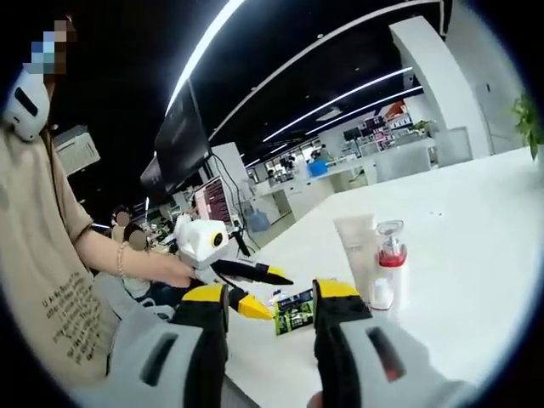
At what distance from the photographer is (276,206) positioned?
4201 millimetres

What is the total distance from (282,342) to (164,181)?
1039mm

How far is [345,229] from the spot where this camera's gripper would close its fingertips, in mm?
135

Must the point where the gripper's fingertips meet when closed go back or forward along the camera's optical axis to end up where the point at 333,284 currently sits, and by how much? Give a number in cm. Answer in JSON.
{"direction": "back", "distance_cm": 4.1}

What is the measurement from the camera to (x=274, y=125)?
493.6 centimetres

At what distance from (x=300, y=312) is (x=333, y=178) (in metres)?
3.00

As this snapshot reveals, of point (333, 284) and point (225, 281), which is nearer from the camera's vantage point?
point (333, 284)

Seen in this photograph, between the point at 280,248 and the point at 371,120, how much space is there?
4.98 m

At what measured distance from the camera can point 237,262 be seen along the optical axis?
281mm

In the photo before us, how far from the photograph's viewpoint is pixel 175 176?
0.80 meters

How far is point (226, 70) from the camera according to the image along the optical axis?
2.07 m

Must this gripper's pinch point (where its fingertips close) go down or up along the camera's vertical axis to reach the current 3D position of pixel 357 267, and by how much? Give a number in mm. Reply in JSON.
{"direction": "down", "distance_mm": 37}

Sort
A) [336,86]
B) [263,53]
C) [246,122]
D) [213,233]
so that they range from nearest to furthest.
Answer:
[213,233] → [263,53] → [336,86] → [246,122]

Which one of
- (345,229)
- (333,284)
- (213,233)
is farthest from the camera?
(213,233)

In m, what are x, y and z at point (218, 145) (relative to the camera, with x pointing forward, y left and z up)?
(4.838, 1.492, 1.668)

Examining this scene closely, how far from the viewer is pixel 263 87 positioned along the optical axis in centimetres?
292.2

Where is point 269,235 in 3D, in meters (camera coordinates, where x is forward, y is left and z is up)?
(3.322, 0.027, -0.610)

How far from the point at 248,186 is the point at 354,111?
158.17 inches

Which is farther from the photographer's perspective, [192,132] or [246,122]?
[246,122]

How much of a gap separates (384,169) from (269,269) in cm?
120.1

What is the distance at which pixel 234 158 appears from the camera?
4.98 m

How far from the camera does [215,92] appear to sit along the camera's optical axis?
8.304ft

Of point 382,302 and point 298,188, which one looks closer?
point 382,302

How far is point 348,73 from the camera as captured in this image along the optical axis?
2.87m

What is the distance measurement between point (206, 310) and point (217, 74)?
9.583 feet

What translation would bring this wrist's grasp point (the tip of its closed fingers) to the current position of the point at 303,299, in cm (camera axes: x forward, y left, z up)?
(22.1, -6.2, -15.7)

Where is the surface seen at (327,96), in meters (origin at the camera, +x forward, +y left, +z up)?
(3.902, -1.496, 2.800)
